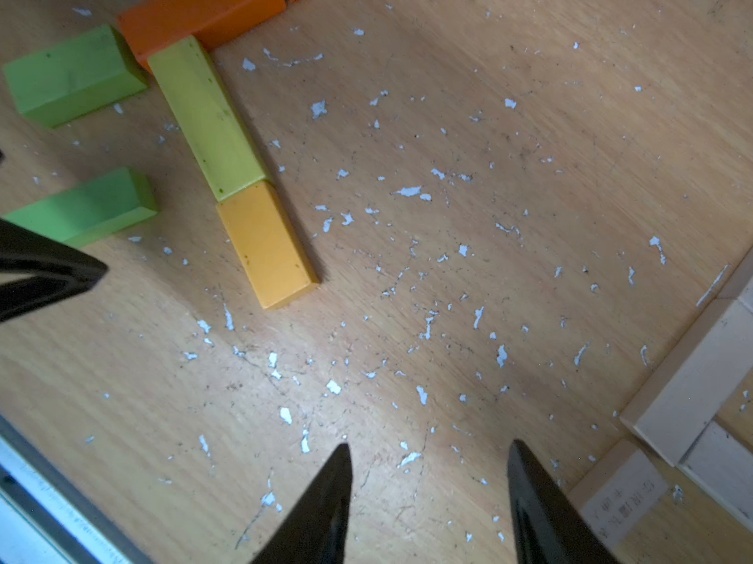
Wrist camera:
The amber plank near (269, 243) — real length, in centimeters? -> 6.1 centimeters end to end.
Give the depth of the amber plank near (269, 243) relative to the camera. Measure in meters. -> The amber plank near (269, 243) sits about 0.168 meters away.
